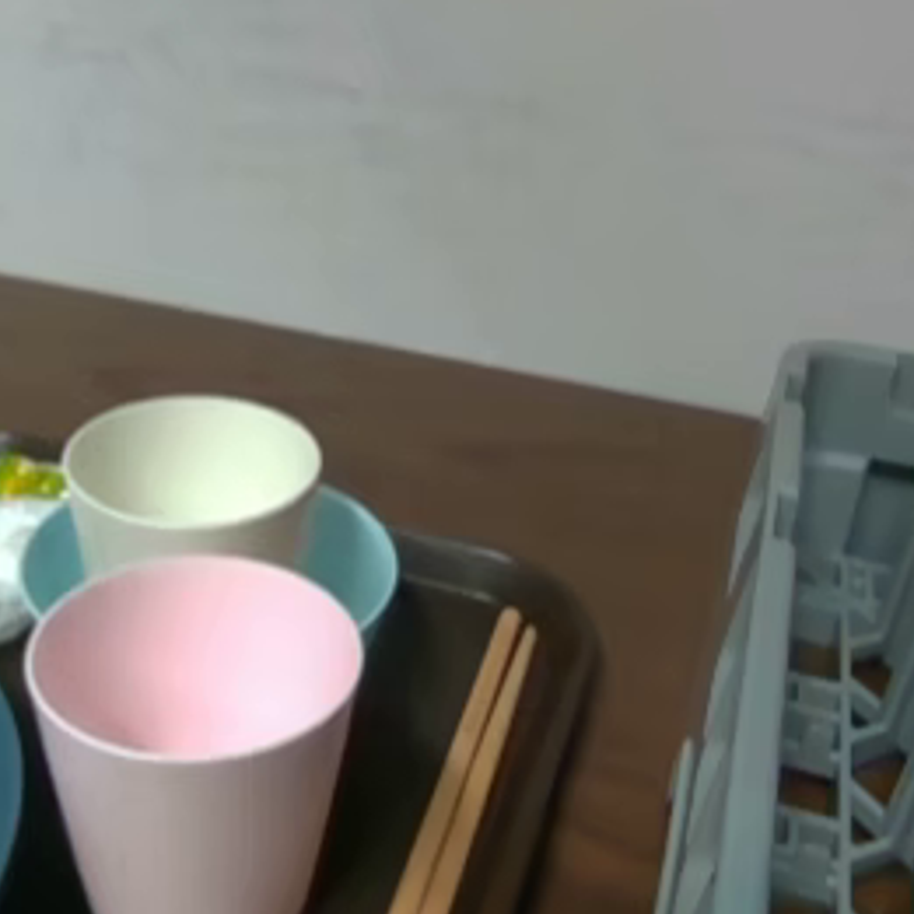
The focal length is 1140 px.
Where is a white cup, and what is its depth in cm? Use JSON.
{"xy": [190, 471], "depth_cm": 35.8}
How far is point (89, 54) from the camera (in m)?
0.64
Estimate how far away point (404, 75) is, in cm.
58.6
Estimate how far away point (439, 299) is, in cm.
63.3
